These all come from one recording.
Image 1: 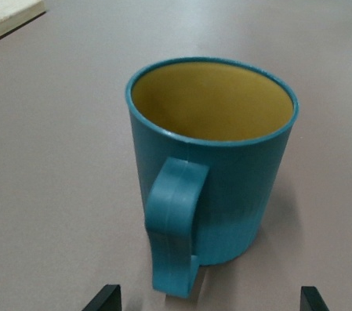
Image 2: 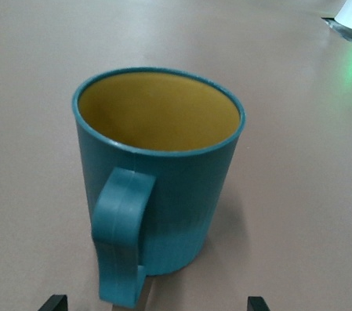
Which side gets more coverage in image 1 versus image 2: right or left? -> left
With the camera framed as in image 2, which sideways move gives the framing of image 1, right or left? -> left
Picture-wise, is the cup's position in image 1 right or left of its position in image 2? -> right
